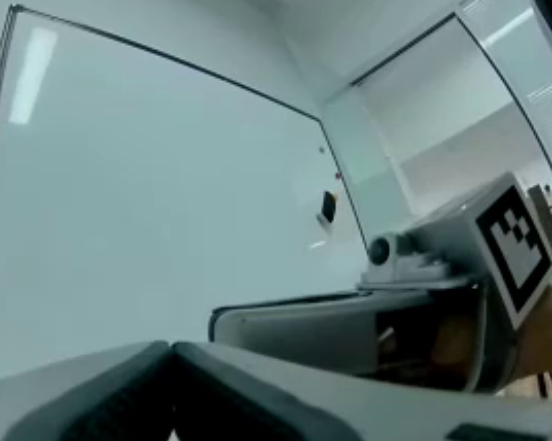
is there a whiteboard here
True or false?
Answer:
true
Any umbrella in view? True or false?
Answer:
false
